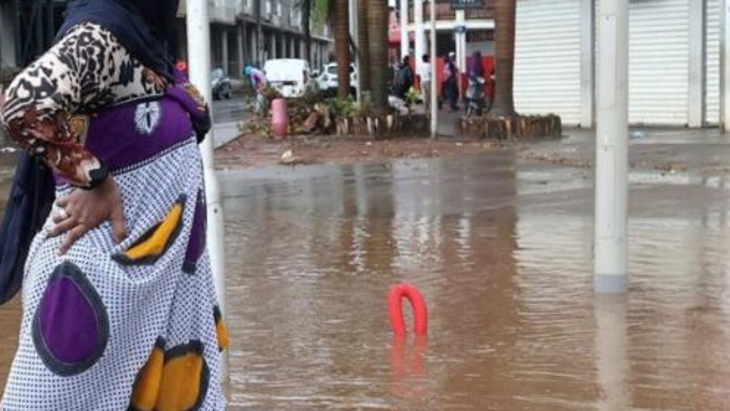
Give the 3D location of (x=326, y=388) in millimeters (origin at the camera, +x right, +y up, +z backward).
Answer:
(-173, -834, -6555)

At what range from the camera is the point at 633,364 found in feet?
22.9

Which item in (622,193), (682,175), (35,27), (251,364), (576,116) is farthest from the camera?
(35,27)

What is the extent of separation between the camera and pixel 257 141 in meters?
28.5

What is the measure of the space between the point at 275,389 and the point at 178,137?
11.1 feet

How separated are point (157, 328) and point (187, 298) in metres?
0.12

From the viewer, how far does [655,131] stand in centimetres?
2953

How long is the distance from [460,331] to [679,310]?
137 centimetres

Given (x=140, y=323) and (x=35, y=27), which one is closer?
(x=140, y=323)

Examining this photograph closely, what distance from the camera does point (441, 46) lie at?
6660 cm

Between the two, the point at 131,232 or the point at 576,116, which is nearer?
the point at 131,232

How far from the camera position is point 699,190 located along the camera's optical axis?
1611 centimetres

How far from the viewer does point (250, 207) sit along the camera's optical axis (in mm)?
15960

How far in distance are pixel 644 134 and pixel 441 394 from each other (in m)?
22.7

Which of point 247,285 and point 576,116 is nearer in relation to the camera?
point 247,285

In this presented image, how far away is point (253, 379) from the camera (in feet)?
22.3

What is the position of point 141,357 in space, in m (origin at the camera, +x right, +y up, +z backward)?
(-0.49, -0.34, -3.16)

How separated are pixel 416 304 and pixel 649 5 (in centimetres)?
2521

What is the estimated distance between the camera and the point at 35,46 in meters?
62.8

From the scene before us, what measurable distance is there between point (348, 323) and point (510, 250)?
343cm

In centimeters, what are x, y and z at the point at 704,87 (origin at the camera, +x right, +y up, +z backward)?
(697, 242, -3062)

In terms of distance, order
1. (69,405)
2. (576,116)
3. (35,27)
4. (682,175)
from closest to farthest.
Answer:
1. (69,405)
2. (682,175)
3. (576,116)
4. (35,27)

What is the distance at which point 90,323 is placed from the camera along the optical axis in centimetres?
307
